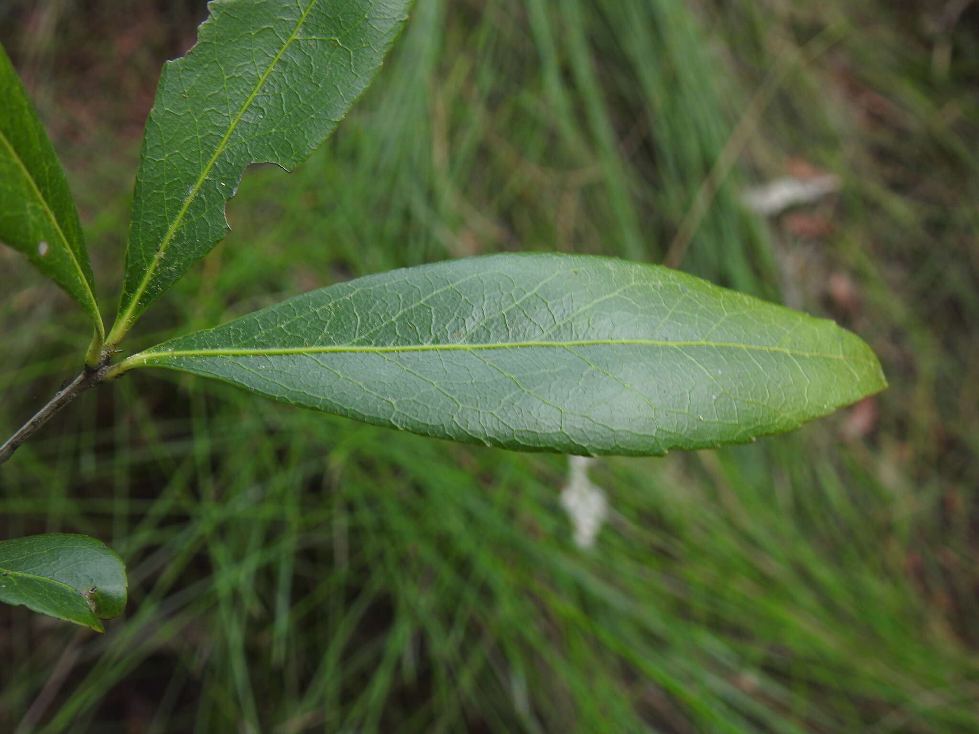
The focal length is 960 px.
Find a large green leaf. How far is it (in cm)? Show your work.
Pixel: (542, 354)
Endpoints: (125, 360), (877, 366)
Span in the image = sqrt((877 - 125)**2 + (366 - 360)**2) = 752 px
Actual span ~ 9.3 cm
Distance = focal length * actual span / span in the image = 960 * 9.3 / 752 = 11.9 cm
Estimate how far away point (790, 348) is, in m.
0.12
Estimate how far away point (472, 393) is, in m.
0.12
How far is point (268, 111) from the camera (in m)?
0.12
